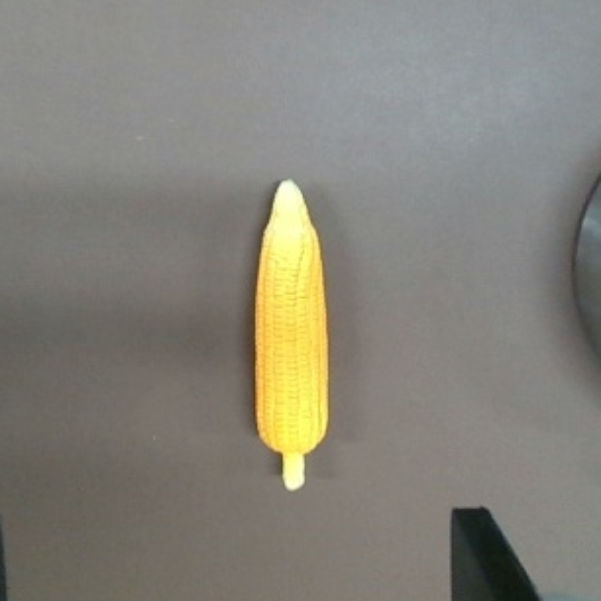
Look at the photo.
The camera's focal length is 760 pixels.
Actual length of the corn seen at 293,330, please. Round it.
Answer: about 21 centimetres
Tell me if the corn seen at 293,330 would slide into a 8 centimetres opening without touching the sides. Reply YES or NO.
Answer: YES
I'd like the distance from the camera to the corn seen at 293,330. Round it.
Answer: about 48 centimetres
